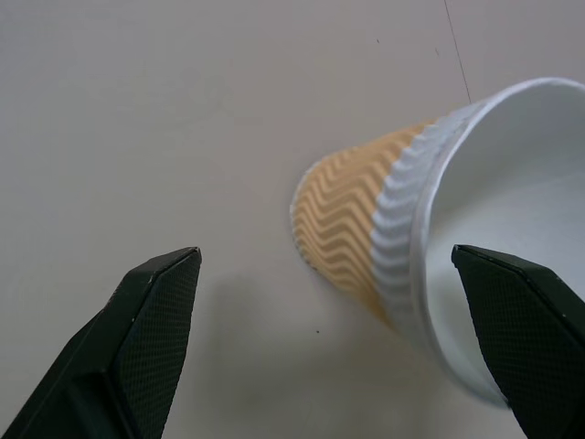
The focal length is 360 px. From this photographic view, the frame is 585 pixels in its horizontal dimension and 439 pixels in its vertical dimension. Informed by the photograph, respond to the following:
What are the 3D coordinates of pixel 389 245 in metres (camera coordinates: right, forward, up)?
(0.026, 0.093, -0.007)

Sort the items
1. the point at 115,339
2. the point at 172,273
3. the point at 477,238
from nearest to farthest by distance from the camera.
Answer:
the point at 115,339 < the point at 172,273 < the point at 477,238

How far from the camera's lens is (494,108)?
8.8 centimetres

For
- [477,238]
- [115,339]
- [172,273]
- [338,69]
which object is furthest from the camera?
[338,69]

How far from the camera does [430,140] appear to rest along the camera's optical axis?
92mm

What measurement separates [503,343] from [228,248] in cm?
10.1

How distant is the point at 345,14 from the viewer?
0.601 ft

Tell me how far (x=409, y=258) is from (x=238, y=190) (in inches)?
3.37

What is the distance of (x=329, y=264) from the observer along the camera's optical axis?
132 mm

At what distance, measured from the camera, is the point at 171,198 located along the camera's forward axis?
141 millimetres

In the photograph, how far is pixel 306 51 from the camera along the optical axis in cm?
17.2

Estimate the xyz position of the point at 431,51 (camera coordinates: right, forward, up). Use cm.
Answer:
(8.3, 20.9, 9.8)

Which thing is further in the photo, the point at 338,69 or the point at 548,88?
the point at 338,69

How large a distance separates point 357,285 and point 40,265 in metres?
0.108

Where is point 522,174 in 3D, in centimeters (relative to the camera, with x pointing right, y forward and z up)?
(8.1, 12.4, 1.6)

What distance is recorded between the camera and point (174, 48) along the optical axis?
0.478 ft

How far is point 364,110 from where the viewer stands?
0.185 meters

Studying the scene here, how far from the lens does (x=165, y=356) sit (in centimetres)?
7.5

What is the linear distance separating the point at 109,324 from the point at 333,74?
0.155 meters

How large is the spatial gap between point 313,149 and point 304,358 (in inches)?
3.70

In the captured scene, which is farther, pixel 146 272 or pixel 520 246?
pixel 520 246

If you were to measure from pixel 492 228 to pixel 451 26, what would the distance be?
152 mm

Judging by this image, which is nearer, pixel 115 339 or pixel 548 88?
pixel 115 339
